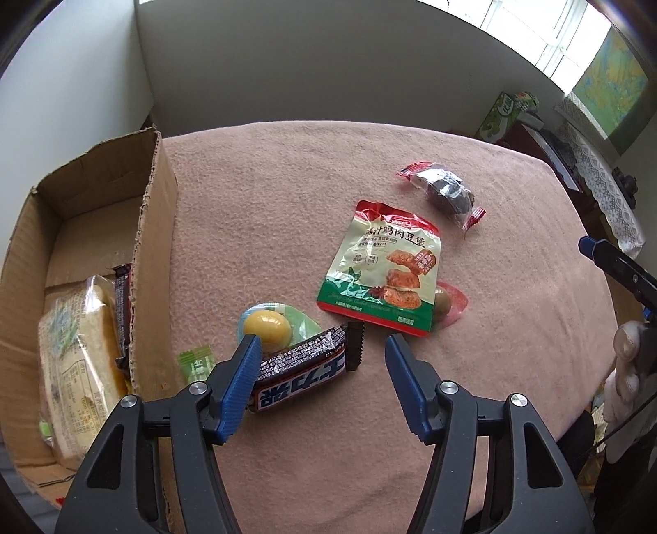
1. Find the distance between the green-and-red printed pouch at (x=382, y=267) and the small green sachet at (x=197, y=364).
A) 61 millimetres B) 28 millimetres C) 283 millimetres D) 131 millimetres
D) 131 millimetres
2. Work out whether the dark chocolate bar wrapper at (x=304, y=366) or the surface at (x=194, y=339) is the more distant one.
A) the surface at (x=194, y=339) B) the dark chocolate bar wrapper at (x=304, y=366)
A) the surface at (x=194, y=339)
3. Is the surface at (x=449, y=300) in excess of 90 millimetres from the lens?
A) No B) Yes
B) Yes
